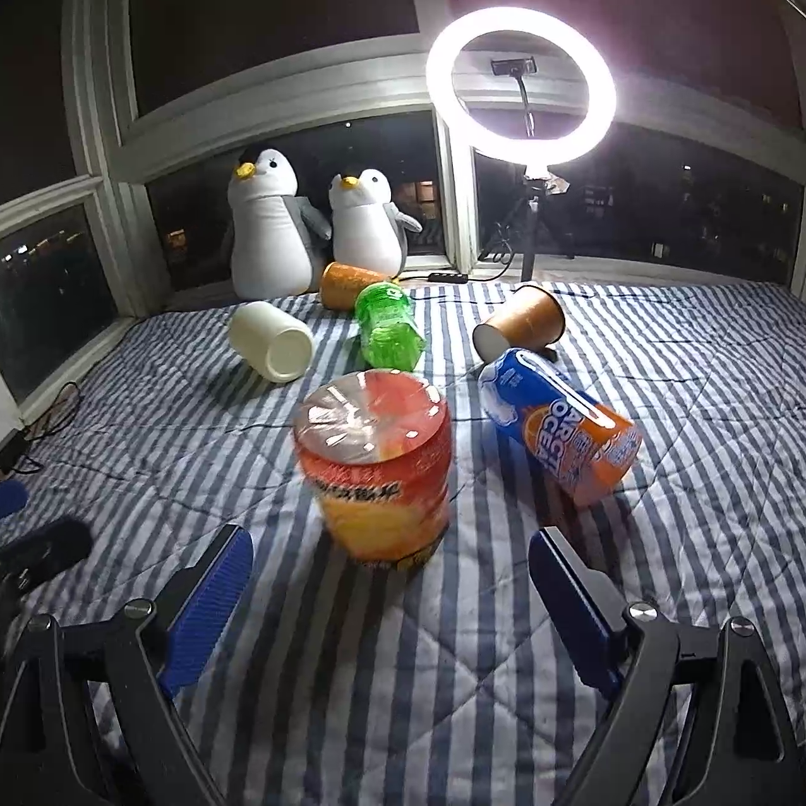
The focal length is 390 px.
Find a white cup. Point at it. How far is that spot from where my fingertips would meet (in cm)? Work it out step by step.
Where the fingertips would meet: at (392, 530), depth ≈ 12.9 cm
White cup: at (269, 339), depth ≈ 39.0 cm
Ahead = object depth − fingertip depth = 39.0 − 12.9 = 26.1 cm
Right of the fingertips ≈ -12.7 cm
Down from the fingertips ≈ -12.4 cm
Distance = √(ahead² + right² + down²) = √(26.1² + (-12.7)² + (-12.4)²) = 31.6 cm
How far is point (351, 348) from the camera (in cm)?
46.7
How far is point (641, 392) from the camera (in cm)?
34.0
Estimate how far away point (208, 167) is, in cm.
62.9
